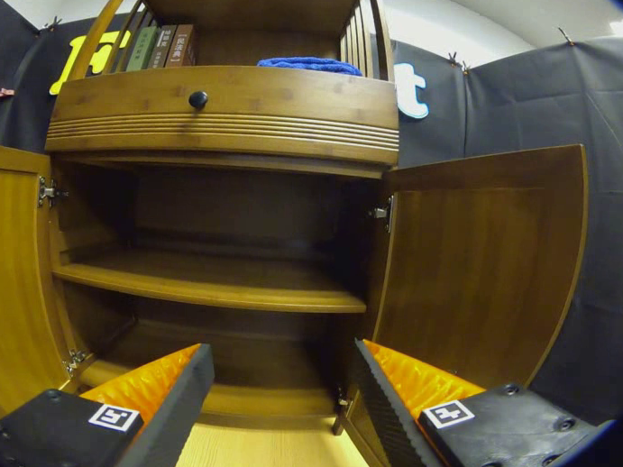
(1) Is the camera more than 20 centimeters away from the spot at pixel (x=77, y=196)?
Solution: yes
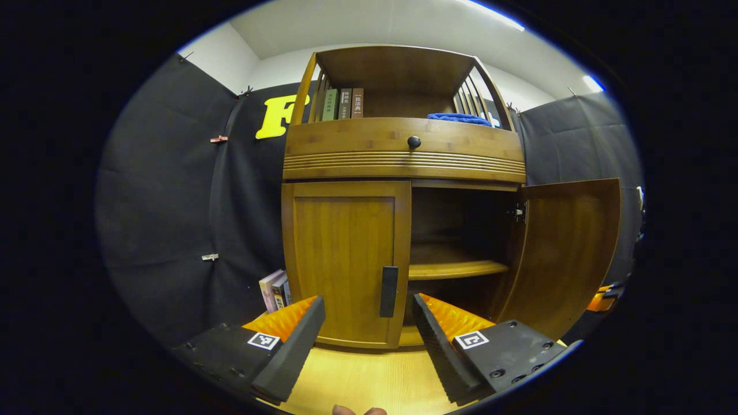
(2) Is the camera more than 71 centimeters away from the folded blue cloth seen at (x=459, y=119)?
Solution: no
